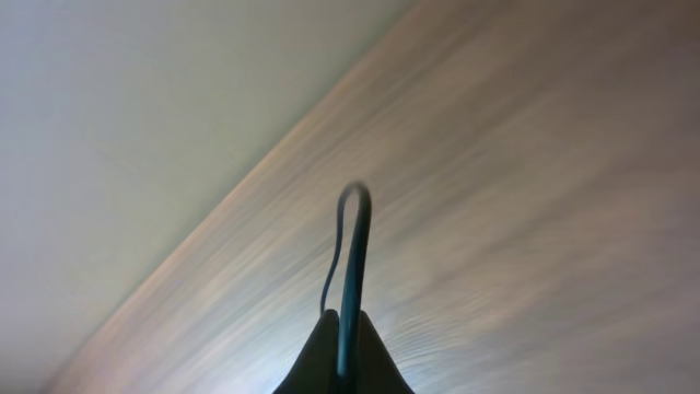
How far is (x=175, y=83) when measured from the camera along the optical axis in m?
0.464

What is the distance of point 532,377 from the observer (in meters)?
0.226

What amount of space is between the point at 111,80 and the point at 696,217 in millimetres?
573

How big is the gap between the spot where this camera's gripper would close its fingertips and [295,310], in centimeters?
31.4

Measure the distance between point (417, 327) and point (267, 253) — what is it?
0.240 metres

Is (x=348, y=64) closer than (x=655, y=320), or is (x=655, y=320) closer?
(x=655, y=320)

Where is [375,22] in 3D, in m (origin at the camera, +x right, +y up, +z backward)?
(0.040, 0.236, -0.480)

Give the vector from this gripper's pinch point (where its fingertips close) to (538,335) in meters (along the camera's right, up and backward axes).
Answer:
(0.127, -0.057, -0.138)

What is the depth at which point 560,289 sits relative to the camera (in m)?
0.235

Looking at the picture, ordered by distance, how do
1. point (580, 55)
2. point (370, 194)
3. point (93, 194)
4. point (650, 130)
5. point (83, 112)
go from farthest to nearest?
1. point (93, 194)
2. point (83, 112)
3. point (370, 194)
4. point (580, 55)
5. point (650, 130)

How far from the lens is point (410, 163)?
36.3cm

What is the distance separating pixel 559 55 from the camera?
11.84 inches

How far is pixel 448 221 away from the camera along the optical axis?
1.014ft

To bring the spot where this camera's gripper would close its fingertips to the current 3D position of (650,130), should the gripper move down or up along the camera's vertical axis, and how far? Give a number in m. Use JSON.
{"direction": "up", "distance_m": 0.079}

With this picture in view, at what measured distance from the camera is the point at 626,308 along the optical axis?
209 millimetres

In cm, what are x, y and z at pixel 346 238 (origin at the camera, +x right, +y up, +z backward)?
(0.0, -4.5, -38.3)

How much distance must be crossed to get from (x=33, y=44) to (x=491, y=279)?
20.69 inches

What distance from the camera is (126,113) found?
1.557ft

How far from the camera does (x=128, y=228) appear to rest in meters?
0.618

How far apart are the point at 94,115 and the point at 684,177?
1.972 feet

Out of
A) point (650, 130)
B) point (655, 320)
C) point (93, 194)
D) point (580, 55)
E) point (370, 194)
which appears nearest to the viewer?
point (655, 320)

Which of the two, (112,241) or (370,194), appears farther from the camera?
(112,241)

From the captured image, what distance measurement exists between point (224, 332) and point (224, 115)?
0.301 metres

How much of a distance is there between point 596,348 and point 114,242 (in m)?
0.706

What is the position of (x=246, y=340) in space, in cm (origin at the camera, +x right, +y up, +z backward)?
(-12.0, -17.4, -42.5)

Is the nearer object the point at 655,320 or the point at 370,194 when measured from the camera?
the point at 655,320

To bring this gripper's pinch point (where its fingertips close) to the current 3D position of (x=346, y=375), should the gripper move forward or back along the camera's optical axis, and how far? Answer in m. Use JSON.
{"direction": "back", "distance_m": 0.028}
